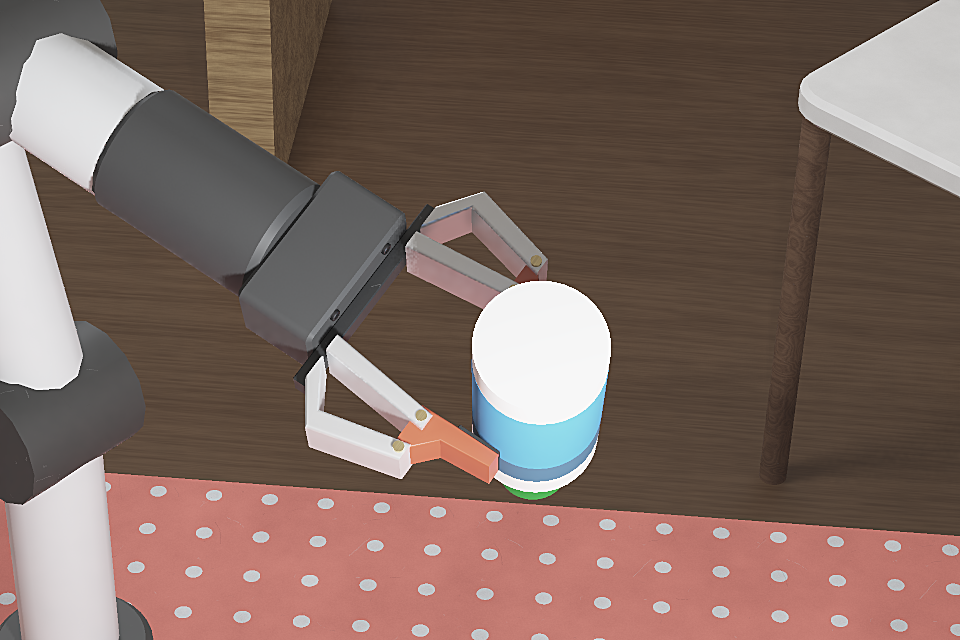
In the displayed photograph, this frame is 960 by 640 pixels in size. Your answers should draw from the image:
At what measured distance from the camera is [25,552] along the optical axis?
4.038ft

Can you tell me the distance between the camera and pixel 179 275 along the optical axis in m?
2.71

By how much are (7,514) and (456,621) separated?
0.28 meters

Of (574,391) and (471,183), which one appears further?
(471,183)

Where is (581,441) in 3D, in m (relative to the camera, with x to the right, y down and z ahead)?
(0.038, 0.046, 0.913)

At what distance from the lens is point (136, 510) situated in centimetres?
143.6

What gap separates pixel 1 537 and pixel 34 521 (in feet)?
0.69

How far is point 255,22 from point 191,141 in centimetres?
175.3

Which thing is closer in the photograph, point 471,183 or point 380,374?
point 380,374

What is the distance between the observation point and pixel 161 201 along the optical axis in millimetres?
947

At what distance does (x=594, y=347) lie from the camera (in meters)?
0.87

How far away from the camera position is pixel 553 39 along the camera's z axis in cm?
315.1

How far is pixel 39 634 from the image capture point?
4.144 ft

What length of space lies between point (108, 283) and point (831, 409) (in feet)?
2.66

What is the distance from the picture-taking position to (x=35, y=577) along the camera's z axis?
4.062ft

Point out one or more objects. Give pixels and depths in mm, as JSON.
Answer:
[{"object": "bottle", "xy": [539, 384], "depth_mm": 865}]

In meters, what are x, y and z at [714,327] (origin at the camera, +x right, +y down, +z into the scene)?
(0.258, 0.008, 2.656)

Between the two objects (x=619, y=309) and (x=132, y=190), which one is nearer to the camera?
(x=132, y=190)
